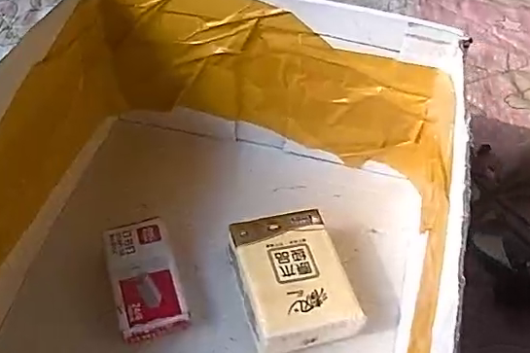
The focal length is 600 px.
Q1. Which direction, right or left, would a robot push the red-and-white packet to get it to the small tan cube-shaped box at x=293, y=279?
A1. right

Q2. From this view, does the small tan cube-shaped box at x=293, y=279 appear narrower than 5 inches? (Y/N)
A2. Y.

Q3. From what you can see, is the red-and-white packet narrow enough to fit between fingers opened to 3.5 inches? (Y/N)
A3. Y.

